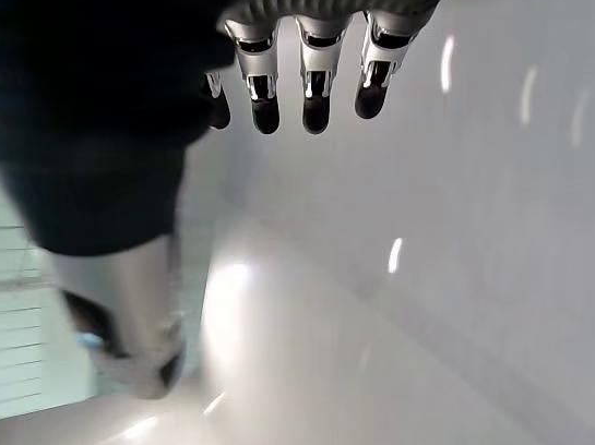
Prompt: I need to know which is nearer the camera, pixel [86, 243] or pixel [153, 371].
Response: pixel [86, 243]

Prompt: So how far away from us is pixel [138, 368] in this picture?
Response: 13.2 centimeters

Prompt: What's the distance to pixel [174, 218] from the camera position?
Response: 7.2 centimeters

Prompt: Work out how far pixel [143, 317] is from the camera's viewpoint.
Response: 9.3 centimeters

Prompt: How far away from the viewer does pixel [143, 250] sit?
Response: 7.0 centimeters

Prompt: Please report the distance between the lens and pixel [130, 362].
Response: 12.7 centimeters

Prompt: How far apart, point to point, are pixel [138, 368] and pixel [130, 362]?
Response: 0.7 centimeters

